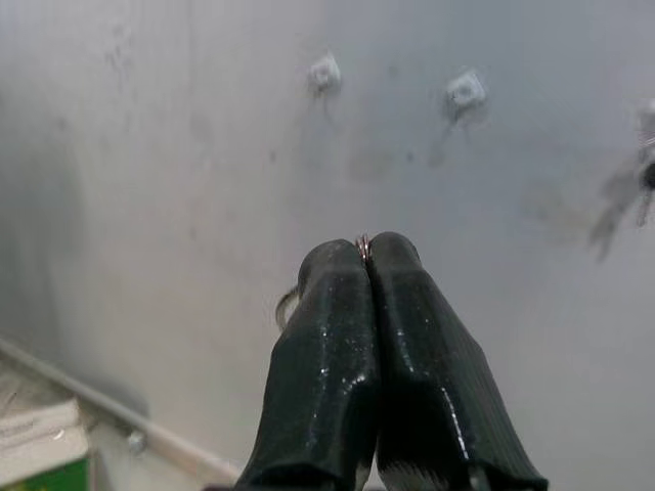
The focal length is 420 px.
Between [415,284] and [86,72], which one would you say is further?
[86,72]

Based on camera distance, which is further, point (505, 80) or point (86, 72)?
point (86, 72)

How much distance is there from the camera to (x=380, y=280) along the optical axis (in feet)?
0.24

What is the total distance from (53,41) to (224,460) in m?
1.02

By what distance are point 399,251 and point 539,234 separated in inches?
23.52

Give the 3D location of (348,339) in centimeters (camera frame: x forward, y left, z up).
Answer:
(6.1, -0.3, -1.5)

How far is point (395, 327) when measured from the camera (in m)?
0.06

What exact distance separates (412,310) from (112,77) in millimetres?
1013

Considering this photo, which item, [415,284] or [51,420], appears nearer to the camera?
[415,284]

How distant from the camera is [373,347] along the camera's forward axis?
63 mm

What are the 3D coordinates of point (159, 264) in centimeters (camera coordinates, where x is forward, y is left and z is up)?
(92.3, 37.4, -6.1)

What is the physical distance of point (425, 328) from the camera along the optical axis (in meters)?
0.06

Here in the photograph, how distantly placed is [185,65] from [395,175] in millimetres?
479

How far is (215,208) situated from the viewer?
2.779 ft

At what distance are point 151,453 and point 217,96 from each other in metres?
0.88

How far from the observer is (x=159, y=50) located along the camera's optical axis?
83.6 cm

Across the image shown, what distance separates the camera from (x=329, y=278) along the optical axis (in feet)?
0.24

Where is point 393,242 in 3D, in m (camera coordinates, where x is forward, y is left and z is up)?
(0.087, -0.014, -0.001)

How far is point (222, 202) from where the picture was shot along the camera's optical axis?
838mm

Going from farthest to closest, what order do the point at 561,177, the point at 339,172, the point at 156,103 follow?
the point at 156,103 → the point at 339,172 → the point at 561,177

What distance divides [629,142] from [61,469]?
1166 millimetres

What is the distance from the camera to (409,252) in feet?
0.28

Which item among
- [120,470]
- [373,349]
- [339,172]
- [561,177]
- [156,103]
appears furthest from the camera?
[120,470]
